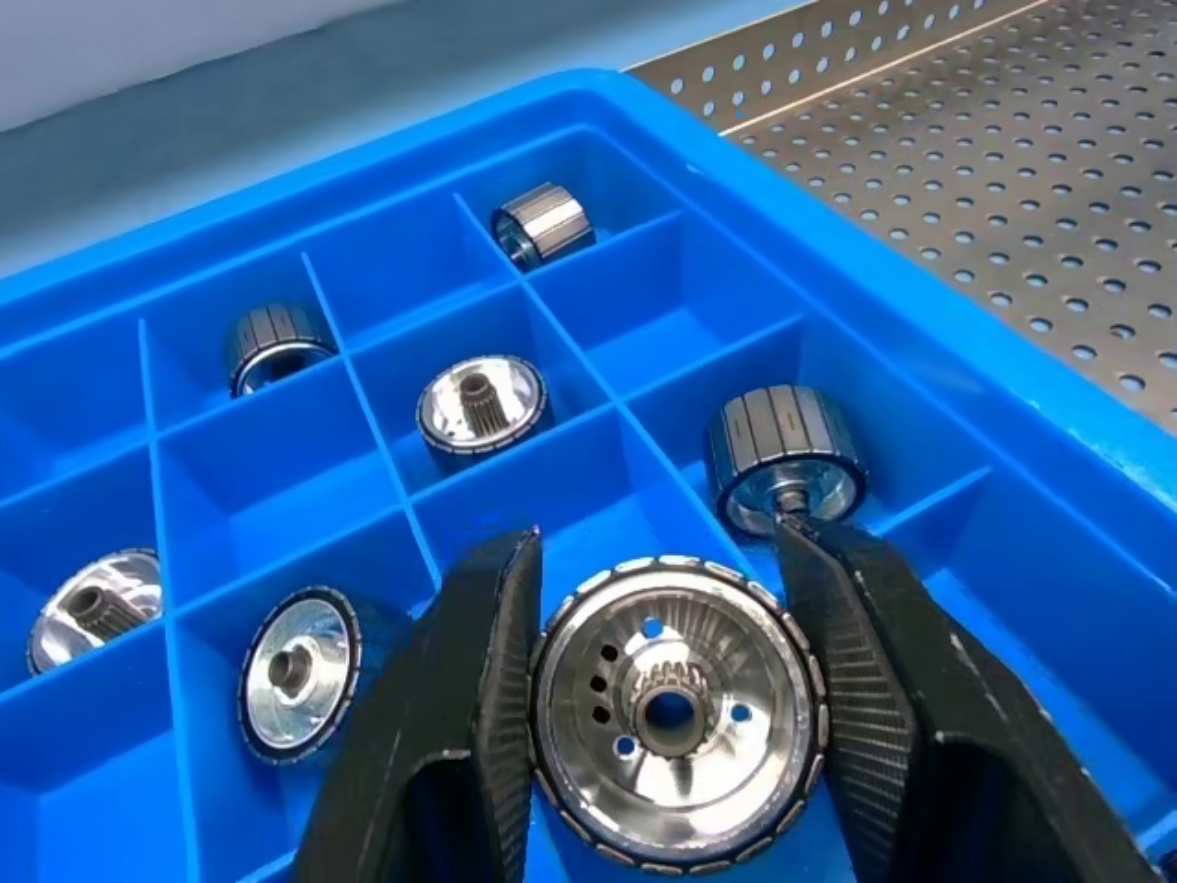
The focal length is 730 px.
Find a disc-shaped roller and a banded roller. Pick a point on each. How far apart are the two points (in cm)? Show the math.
Disc-shaped roller: pixel (675, 710), depth ≈ 9.2 cm
Banded roller: pixel (786, 462), depth ≈ 15.5 cm
Offset in the image plane ≈ 4.3 cm
Depth offset = 15.5 - 9.2 = 6.3 cm
Distance = sqrt(offset in the image plane^2 + depth offset^2) = sqrt(4.3^2 + 6.3^2) = 7.6 cm
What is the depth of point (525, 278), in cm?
19.9
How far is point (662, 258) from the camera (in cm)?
21.4
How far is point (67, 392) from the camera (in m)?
0.20
